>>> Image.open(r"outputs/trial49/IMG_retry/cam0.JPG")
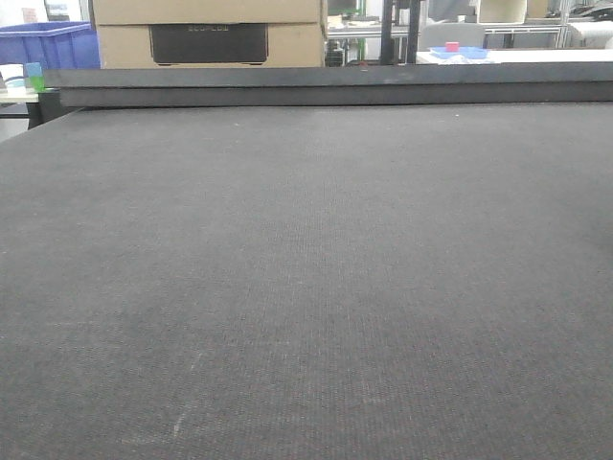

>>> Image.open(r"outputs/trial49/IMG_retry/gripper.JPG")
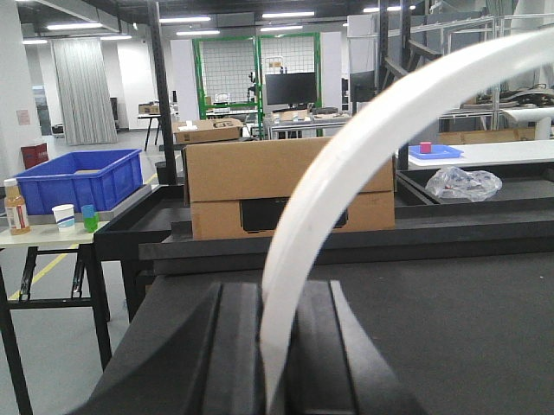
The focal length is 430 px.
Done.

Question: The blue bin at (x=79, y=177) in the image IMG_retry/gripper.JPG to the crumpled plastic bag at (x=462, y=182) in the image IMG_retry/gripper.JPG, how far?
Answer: It's about 1.45 m.

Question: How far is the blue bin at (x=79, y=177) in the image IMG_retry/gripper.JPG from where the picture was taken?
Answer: 1.51 m or so.

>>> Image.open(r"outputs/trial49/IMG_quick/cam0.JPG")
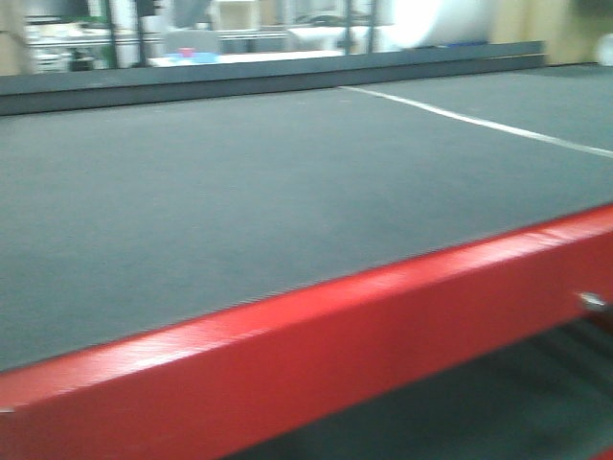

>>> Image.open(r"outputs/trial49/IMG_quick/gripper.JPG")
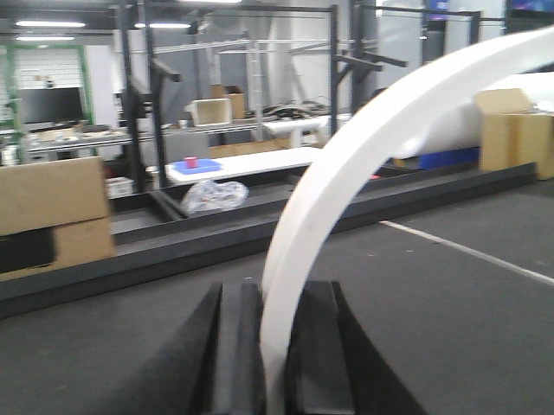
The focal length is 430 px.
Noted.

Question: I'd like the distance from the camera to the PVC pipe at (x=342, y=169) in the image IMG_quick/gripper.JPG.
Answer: It's about 0.10 m away.

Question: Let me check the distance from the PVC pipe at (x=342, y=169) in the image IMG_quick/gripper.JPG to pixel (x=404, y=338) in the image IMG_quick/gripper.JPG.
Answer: Around 0.66 m, point to point.

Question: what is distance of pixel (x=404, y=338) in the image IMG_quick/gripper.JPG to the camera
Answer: Approximately 0.68 m.

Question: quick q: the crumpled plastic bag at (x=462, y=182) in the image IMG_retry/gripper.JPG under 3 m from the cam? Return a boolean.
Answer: True

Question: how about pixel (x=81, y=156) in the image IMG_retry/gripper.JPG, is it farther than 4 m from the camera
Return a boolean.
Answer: False

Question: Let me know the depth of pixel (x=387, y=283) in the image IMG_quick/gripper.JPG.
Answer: It's roughly 0.87 m from the lens.

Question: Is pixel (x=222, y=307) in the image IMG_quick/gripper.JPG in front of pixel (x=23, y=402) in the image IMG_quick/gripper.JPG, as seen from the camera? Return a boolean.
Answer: True

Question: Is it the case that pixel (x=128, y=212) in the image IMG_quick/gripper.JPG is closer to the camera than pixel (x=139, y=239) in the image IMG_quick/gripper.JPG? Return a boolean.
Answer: False

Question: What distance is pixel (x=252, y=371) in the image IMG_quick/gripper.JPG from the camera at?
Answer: Somewhere near 0.09 m.

